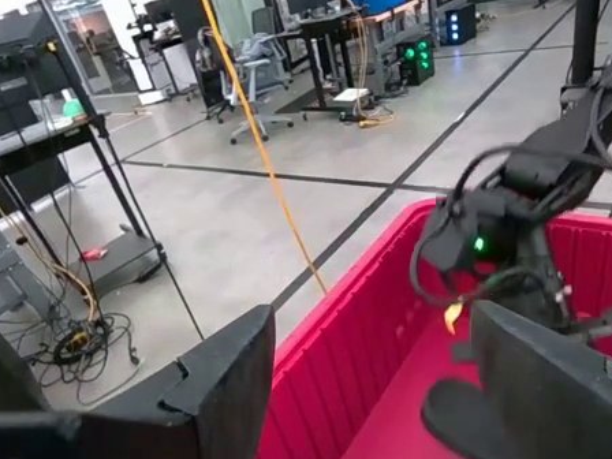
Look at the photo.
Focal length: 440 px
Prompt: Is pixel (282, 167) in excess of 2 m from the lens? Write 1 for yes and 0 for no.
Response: 1

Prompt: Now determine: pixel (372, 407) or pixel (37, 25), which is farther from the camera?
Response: pixel (37, 25)

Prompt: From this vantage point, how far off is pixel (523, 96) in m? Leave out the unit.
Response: 4.06

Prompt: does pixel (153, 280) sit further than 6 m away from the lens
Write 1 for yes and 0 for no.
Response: 0

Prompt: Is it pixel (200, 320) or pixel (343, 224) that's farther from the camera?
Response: pixel (343, 224)

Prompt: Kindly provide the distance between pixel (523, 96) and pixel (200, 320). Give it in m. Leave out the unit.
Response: 3.56

